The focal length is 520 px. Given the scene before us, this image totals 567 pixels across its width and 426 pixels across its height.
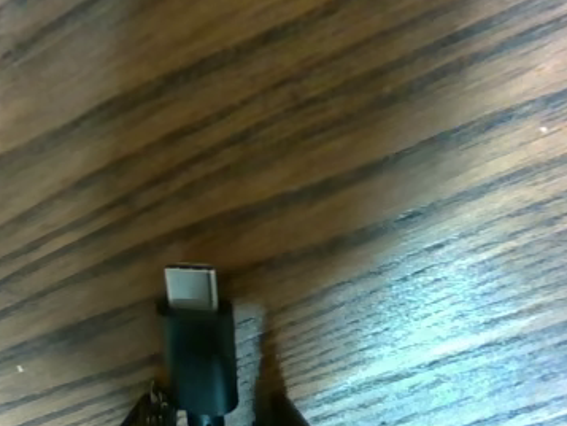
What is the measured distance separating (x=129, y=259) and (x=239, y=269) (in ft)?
0.06

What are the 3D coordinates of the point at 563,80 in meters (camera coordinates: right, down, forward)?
(0.037, -0.018, 0.074)

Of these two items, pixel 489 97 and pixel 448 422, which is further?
pixel 448 422

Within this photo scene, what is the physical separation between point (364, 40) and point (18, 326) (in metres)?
0.07

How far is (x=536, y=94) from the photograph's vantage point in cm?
7.4

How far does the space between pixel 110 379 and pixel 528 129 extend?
79 millimetres

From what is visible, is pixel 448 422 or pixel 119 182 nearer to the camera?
pixel 119 182

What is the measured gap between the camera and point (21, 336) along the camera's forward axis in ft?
0.28

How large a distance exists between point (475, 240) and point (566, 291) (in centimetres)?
1.8

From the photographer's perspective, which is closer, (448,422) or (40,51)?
(40,51)

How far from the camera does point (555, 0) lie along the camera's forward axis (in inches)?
2.75

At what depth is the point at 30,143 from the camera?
0.239ft

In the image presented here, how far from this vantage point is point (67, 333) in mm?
86

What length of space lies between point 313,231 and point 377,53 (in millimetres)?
27

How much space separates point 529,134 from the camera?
7.6 centimetres

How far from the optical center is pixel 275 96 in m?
0.07

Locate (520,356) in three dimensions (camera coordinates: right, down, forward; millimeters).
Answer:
(40, 25, 92)

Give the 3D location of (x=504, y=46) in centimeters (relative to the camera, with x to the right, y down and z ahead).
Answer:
(2.9, -2.2, 7.2)

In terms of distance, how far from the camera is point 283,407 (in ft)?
0.28

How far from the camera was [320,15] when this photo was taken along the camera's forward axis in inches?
2.70

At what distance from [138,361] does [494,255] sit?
0.203 feet
